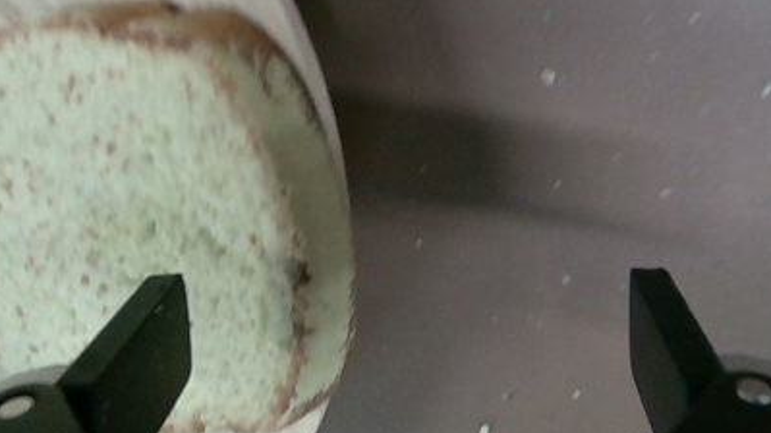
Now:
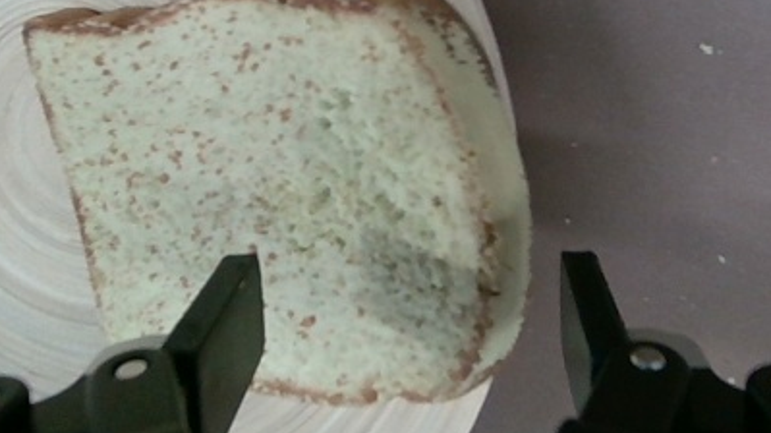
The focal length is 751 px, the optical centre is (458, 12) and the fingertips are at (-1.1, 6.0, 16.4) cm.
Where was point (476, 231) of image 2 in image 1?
[290, 270]
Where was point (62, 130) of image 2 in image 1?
out of view
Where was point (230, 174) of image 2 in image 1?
[61, 205]
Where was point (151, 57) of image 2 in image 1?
out of view
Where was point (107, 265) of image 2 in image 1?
out of view
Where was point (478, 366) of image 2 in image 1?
[295, 401]
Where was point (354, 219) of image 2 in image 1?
[179, 253]
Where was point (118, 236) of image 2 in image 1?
out of view
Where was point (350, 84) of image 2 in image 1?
[170, 120]
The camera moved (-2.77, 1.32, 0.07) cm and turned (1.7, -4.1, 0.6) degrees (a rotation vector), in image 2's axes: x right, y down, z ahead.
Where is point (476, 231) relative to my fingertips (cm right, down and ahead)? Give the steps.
Match in image 1: (290, 270)
Lens distortion: small
With the camera's turn undone = (290, 270) rotated by (-1.7, 4.1, -0.6) degrees = (347, 293)
Disparity in x = 347 - 476 = -129 px
Pixels from centre = 347 - 458 = -111 px
Depth = (focal length * move right - pixels from centre * move ahead) / disparity = (751 * (-2.77) - (-111) * 0.07) / (-129) = (-2080.27 - (-7.77)) / (-129) = -2072.5 / (-129) = 16.1 cm
Right of the camera = (x - centre x) * depth / focal length = (476 - 458) * 16.1 / 751 = 0.4 cm
Down from the camera = (y - centre y) * depth / focal length = (231 - 12) * 16.1 / 751 = 4.7 cm
Offset = (right, down, depth) - fingertips = (0.4, 4.7, 16.1) - (-1.1, 6.0, 16.4) = (1.5, -1.3, -0.3) cm
Would closing now pinch that exact spot? maybe
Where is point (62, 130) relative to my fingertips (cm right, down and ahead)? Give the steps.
Match in image 1: out of view, so can't triangulate
Estimated depth: about 21.0 cm
Right of the camera = (x - centre x) * depth / focal length = (62 - 458) * 21.0 / 751 = -11.1 cm
Down from the camera = (y - centre y) * depth / focal length = (130 - 12) * 21.0 / 751 = 3.3 cm
Offset = (right, down, depth) - fingertips = (-11.1, 3.3, 21.0) - (-1.1, 6.0, 16.4) = (-10.0, -2.7, 4.6) cm
Would closing now pinch that exact spot? no
